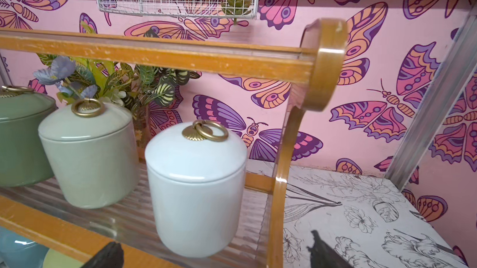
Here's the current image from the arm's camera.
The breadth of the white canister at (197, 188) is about 7.0cm.
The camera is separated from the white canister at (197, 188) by 12.2cm.
